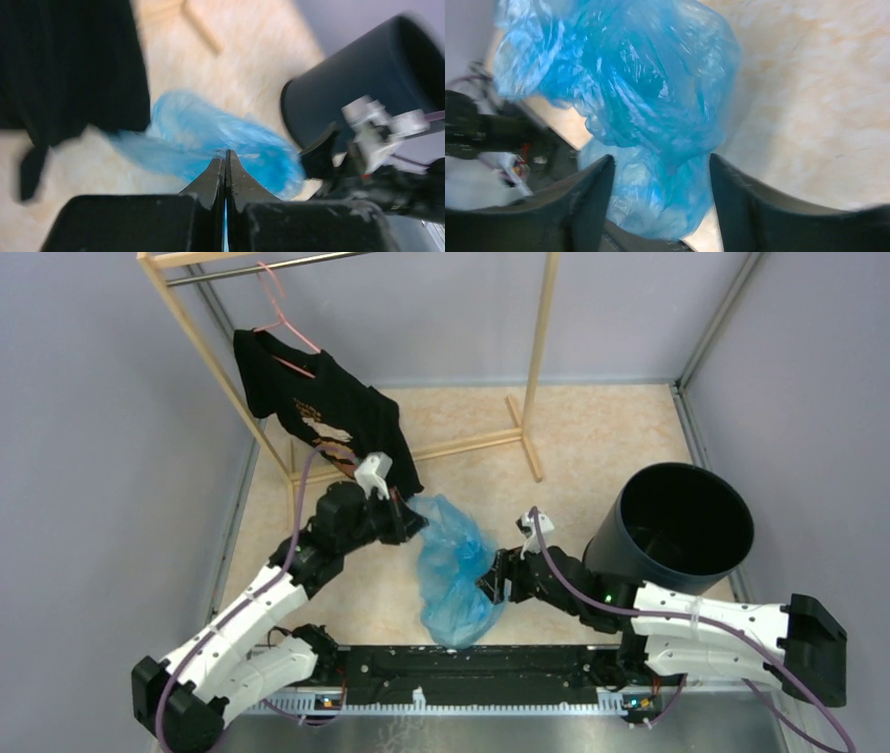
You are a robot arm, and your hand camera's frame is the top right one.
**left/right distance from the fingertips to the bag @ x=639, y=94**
Probably 1.3 cm left.

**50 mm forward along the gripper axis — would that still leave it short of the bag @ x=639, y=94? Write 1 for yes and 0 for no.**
0

